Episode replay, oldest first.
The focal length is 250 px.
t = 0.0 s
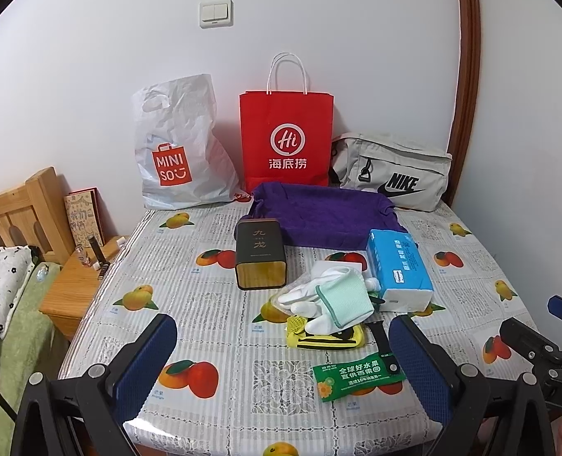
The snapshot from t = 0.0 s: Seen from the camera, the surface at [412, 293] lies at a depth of 13.6 in.
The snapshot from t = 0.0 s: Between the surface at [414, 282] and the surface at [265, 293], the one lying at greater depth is the surface at [265, 293].
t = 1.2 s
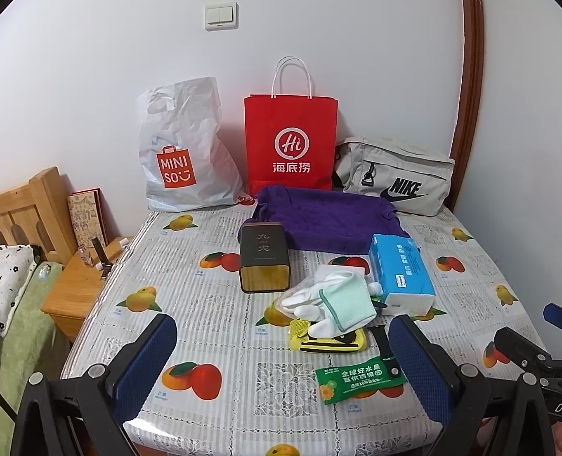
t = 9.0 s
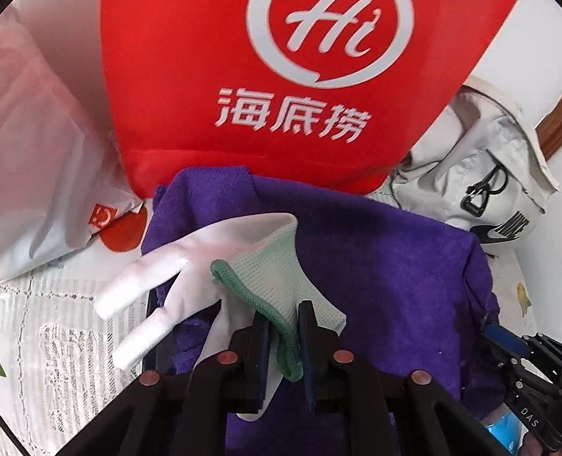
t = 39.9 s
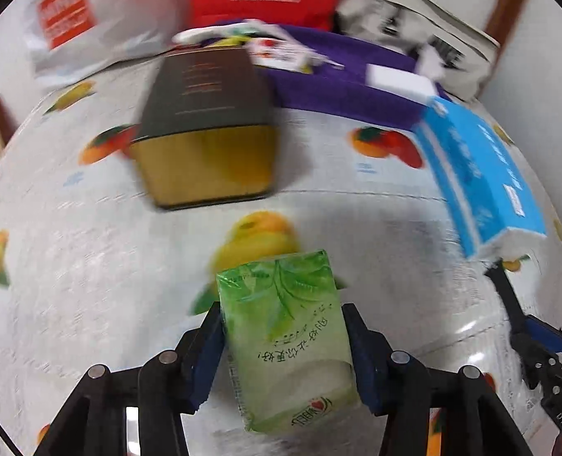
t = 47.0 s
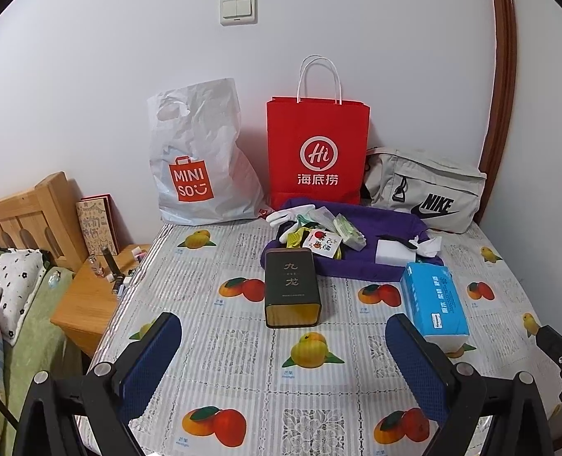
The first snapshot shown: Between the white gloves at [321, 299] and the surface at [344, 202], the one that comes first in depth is the white gloves at [321, 299].
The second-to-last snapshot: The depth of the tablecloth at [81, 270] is 4.8 in.
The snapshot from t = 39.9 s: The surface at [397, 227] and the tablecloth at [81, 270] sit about 8.6 in from each other.
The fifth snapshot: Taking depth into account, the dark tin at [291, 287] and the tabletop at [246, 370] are 5.4 in apart.
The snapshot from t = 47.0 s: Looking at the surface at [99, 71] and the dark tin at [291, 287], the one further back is the surface at [99, 71].
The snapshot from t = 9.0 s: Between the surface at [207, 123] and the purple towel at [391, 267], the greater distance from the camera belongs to the purple towel at [391, 267].
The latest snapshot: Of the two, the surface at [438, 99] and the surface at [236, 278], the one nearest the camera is the surface at [236, 278].
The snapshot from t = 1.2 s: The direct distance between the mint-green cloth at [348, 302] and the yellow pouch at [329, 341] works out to 2.3 in.
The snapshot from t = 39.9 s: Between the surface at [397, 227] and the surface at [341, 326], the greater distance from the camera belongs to the surface at [397, 227].
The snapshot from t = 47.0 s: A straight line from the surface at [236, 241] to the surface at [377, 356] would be 14.4 in long.
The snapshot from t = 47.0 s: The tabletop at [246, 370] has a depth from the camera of 12.2 in.
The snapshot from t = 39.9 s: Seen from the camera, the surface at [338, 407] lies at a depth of 3.1 in.
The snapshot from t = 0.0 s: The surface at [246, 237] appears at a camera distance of 16.9 in.
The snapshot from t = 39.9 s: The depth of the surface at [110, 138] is 7.2 in.
